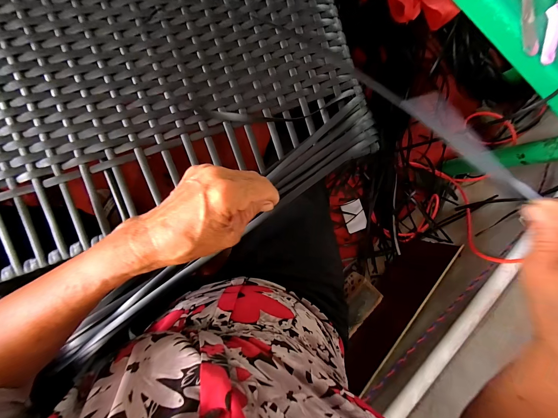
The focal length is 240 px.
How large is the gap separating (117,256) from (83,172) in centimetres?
16.9

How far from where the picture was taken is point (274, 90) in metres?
0.307

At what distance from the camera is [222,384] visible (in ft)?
0.608

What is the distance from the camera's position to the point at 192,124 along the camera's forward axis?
11.67 inches

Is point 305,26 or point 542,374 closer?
point 542,374

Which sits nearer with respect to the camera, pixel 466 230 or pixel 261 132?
pixel 261 132

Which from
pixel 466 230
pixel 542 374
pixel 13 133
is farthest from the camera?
pixel 466 230

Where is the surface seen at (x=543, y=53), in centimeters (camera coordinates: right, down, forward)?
(41.1, -24.1, 37.4)

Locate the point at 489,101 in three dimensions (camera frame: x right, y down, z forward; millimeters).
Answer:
(786, -402, 902)

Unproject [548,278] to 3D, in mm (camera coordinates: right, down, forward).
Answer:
(222, 57, 199)

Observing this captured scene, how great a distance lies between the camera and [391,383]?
1.799ft

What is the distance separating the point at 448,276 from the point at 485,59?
791mm

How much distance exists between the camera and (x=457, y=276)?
0.679 meters

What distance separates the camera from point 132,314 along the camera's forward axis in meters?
0.314

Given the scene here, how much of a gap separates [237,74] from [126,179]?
186mm

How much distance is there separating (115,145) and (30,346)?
20.8 cm

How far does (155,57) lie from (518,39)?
543 mm

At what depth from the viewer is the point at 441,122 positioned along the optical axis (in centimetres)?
92.5

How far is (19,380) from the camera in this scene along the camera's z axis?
0.211 metres

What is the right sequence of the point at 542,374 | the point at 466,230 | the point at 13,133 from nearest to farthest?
the point at 542,374, the point at 13,133, the point at 466,230

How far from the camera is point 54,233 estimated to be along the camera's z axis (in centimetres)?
27.9

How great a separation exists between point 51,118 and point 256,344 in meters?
0.342

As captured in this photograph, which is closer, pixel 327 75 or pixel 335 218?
pixel 327 75
